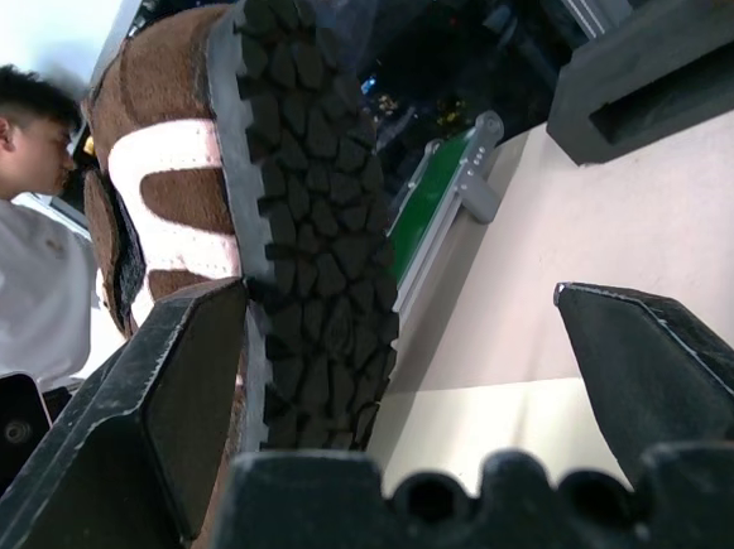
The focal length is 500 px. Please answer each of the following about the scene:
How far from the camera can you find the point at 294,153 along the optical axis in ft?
0.358

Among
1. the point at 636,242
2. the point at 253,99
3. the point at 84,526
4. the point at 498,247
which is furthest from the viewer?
the point at 498,247

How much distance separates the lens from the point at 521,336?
0.411 metres

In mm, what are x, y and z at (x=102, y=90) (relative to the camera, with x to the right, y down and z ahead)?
(-65, -46, 122)

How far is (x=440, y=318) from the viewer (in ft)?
1.701

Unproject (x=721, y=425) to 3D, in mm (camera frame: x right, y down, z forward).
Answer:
(43, 19, 61)

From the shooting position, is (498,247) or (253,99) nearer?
(253,99)

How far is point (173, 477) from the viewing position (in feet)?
0.211

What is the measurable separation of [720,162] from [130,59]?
379 millimetres

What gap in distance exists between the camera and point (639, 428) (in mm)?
78

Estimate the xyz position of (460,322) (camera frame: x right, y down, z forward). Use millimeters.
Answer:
(91, 46, 486)

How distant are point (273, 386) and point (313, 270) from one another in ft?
0.087

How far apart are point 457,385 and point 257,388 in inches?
13.70

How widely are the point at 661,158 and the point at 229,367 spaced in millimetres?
413

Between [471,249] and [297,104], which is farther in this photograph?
[471,249]

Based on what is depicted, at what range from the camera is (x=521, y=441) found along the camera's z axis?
1.124 feet

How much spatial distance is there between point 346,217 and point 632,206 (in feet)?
1.131

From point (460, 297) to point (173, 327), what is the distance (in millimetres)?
459

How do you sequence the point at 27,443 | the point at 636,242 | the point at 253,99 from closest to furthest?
the point at 253,99
the point at 27,443
the point at 636,242

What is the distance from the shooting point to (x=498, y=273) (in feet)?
1.600

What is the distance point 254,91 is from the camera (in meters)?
0.101

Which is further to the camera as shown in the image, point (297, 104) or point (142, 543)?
point (297, 104)

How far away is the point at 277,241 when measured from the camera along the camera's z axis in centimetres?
10.4
